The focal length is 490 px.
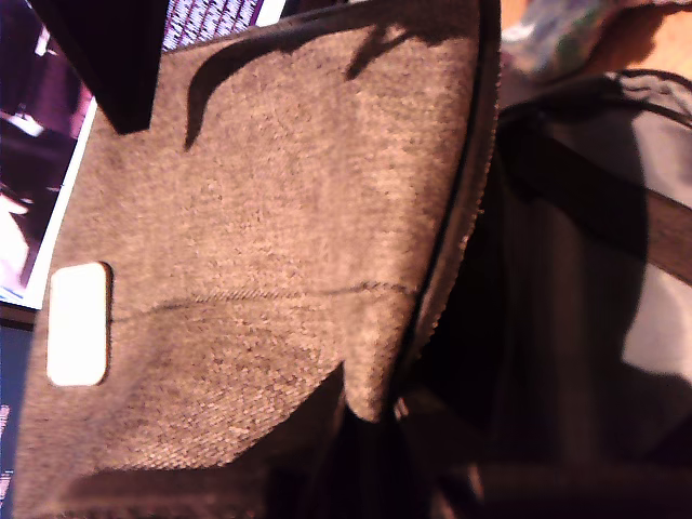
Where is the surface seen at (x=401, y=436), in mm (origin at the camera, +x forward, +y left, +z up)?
(97, -9, -34)

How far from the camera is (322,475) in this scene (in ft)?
0.276

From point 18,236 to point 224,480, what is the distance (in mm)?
532

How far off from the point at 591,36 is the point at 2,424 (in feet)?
1.940

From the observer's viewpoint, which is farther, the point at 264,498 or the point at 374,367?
the point at 374,367

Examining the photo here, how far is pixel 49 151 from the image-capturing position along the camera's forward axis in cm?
47.8

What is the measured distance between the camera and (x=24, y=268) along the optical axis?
49.1 cm

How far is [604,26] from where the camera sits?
330 millimetres

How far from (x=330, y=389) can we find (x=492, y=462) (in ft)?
0.136

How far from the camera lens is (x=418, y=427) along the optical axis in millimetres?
92

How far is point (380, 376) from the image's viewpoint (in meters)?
0.105

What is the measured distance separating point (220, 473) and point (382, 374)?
5.3cm

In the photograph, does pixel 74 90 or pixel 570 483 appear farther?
pixel 74 90

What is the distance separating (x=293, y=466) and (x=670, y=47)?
1.118 feet

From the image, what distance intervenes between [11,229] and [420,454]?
529 mm

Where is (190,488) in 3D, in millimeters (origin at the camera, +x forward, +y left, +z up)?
(56, 18, -25)

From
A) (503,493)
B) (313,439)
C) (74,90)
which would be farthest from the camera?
(74,90)

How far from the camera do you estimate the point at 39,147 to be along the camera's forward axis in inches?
18.66

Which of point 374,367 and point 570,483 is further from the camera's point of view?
point 374,367

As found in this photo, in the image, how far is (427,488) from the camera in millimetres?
80

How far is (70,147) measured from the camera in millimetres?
485

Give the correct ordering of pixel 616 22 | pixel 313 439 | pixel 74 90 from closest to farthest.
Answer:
1. pixel 313 439
2. pixel 616 22
3. pixel 74 90

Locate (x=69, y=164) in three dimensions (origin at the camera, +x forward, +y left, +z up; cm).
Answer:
(48.7, 28.1, 10.0)
